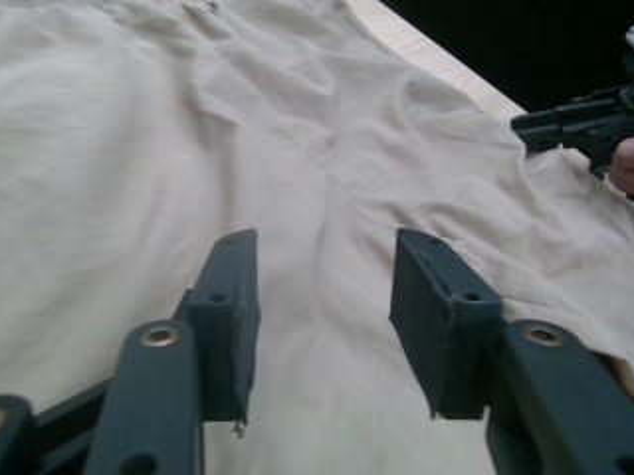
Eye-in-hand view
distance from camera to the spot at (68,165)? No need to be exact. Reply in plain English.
I'd estimate 200 millimetres.
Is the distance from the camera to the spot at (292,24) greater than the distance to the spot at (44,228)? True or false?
true
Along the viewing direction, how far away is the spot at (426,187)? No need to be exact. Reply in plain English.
Around 324 millimetres.
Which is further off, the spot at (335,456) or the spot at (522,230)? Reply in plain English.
That would be the spot at (522,230).
